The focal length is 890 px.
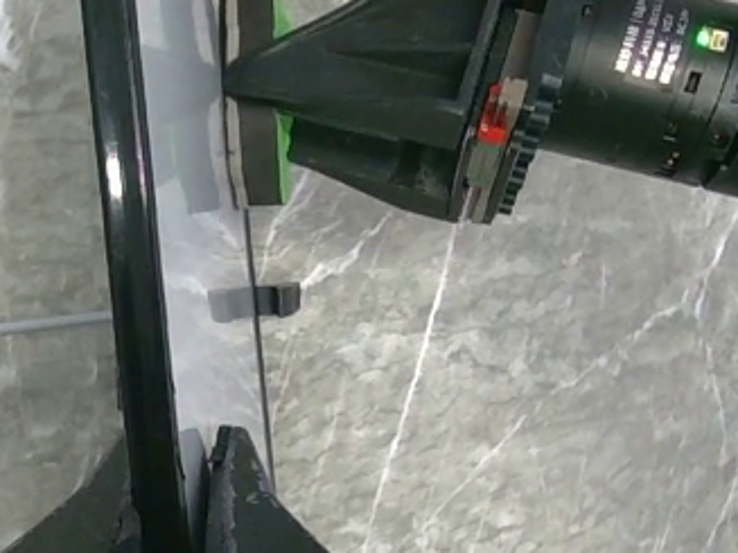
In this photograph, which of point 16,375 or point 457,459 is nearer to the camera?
point 16,375

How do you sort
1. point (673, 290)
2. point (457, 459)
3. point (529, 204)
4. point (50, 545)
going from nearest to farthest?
1. point (50, 545)
2. point (457, 459)
3. point (529, 204)
4. point (673, 290)

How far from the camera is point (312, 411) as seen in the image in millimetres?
427

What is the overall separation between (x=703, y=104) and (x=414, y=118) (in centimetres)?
8.5

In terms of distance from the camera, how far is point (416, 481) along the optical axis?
46.5 cm

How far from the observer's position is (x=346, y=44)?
286 mm

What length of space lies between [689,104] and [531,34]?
0.051m

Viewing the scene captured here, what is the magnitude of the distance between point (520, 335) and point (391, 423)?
0.101 m

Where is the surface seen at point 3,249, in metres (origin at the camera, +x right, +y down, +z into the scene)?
(-0.147, -0.011, 0.340)

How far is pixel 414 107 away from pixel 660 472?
0.396 meters

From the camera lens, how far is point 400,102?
0.275 metres

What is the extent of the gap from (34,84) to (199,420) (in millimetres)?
276

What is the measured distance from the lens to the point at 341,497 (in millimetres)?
436

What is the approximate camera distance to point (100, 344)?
363 mm

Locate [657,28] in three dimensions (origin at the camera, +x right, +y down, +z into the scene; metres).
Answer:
(0.084, -0.073, 0.282)

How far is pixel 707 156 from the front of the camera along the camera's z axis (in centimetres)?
29.2

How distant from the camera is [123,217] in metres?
0.096

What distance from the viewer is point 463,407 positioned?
486mm

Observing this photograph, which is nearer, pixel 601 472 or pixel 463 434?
pixel 463 434

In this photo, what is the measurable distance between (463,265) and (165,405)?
399 mm

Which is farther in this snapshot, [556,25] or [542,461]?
[542,461]

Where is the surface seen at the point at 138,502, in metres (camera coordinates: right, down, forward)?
(-0.027, 0.026, 0.098)

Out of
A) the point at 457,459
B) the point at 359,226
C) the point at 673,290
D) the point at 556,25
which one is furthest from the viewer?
the point at 673,290
